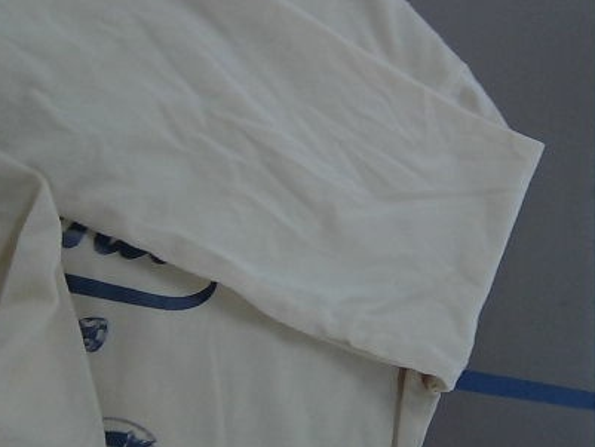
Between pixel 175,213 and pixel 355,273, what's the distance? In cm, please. Somewhere around 9.3 cm.
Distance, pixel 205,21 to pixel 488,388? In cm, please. Roughly 24.5 cm.
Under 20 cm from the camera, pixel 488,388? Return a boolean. False
